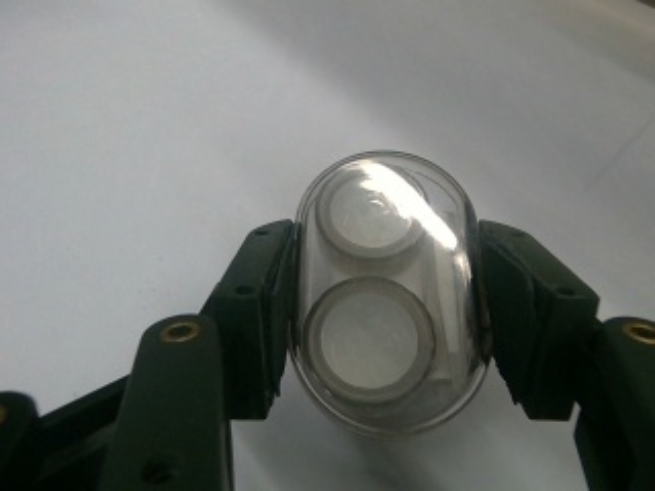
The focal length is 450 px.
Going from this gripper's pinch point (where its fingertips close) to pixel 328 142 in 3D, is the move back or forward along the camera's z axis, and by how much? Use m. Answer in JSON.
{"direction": "forward", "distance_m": 0.051}

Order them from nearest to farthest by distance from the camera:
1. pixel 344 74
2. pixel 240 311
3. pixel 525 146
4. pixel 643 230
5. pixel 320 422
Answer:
1. pixel 240 311
2. pixel 320 422
3. pixel 643 230
4. pixel 525 146
5. pixel 344 74

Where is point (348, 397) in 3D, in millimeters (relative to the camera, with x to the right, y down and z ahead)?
(4, 26, 75)

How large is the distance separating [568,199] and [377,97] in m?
0.080

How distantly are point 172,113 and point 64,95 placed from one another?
0.047m

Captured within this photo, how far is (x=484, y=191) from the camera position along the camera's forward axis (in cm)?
14.9

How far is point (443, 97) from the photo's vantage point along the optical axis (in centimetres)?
17.4

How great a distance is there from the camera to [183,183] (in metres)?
0.155

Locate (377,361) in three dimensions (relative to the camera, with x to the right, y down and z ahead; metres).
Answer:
(0.009, 0.020, 0.076)

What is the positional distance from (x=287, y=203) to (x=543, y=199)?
86mm

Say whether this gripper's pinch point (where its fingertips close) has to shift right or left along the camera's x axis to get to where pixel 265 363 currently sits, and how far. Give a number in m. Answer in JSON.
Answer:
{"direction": "left", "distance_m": 0.025}

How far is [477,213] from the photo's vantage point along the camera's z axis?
0.145 meters

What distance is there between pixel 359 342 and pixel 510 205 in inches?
3.65

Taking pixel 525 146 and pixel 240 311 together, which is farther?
pixel 525 146

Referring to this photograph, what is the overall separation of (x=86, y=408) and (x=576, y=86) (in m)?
0.195

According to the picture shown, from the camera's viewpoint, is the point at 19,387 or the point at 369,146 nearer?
the point at 19,387

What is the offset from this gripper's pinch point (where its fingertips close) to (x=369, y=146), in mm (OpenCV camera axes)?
(1, -45, 49)

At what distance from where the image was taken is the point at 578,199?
0.146 m

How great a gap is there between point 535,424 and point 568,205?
0.074m

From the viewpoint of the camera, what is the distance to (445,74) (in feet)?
0.592

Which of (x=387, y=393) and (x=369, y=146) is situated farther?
(x=369, y=146)

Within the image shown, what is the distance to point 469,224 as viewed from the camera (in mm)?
88

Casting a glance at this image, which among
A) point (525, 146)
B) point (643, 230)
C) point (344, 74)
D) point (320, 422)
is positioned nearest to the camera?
point (320, 422)

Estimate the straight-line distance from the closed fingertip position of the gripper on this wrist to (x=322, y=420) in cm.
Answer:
4.0

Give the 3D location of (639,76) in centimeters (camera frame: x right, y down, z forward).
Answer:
(12.8, -6.9, 17.5)

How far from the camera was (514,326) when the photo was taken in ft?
0.253

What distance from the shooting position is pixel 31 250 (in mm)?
143
